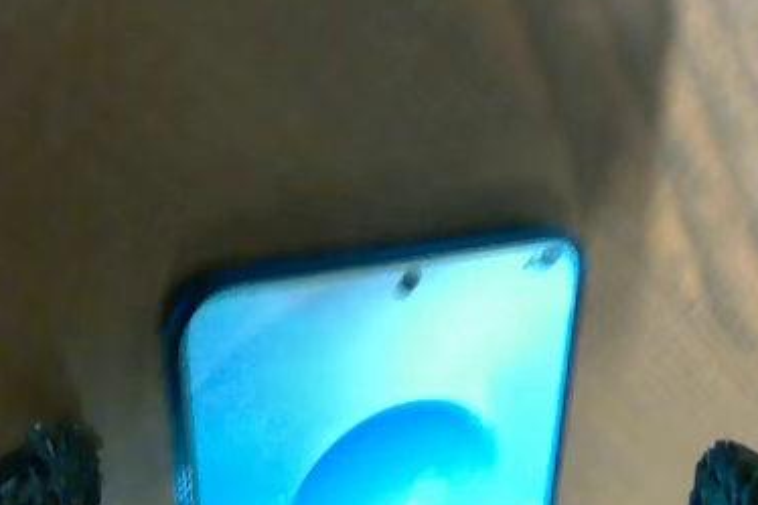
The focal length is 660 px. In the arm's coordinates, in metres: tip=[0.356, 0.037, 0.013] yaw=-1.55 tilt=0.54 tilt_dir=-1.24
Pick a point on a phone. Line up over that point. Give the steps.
Phone: at (369, 366)
Where the gripper would land: (342, 433)
Error right in the image ≈ 0.004 m
Error up in the image ≈ 0.011 m
Image right, in the arm's axes = (cos(yaw), sin(yaw)) = (cos(-1.55), sin(-1.55)) = (0.021, -1.000)
Image up, in the arm's axes = (-sin(yaw), cos(yaw)) = (1.000, 0.021)
Move = error right × image right + error up × image up = 0.004 × (0.021, -1.000) + 0.011 × (1.000, 0.021) = (0.011, -0.004) m
New position = tip + move = (0.356, 0.037) + (0.011, -0.004) = (0.367, 0.033) m
Length of the move = √(0.011² + (-0.004)²) = 0.012 m
Already lined up (within 0.02 m)? 0.012 < 0.02, so yes
